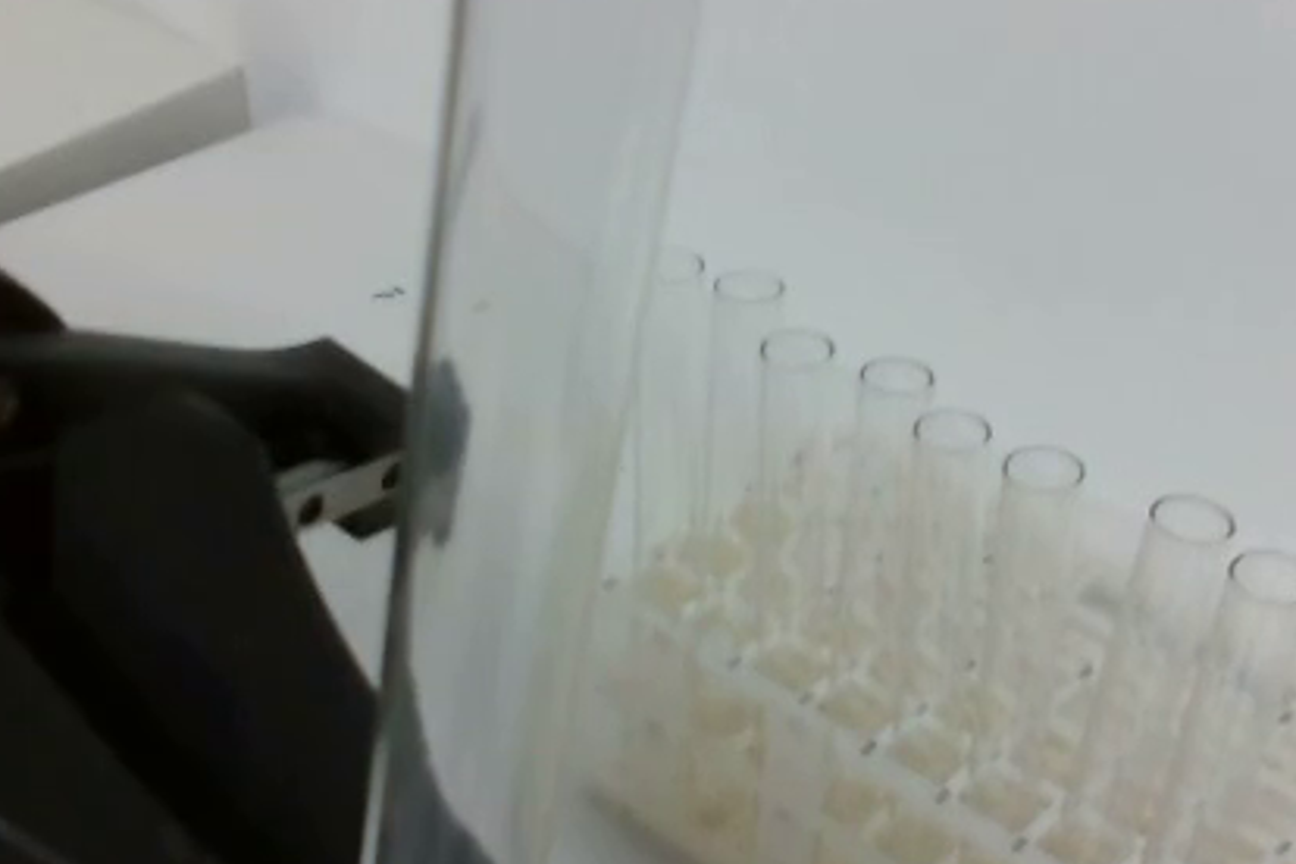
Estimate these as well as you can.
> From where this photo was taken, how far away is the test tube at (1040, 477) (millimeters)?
Looks like 377 millimetres.
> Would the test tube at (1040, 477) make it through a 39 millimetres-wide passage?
Yes
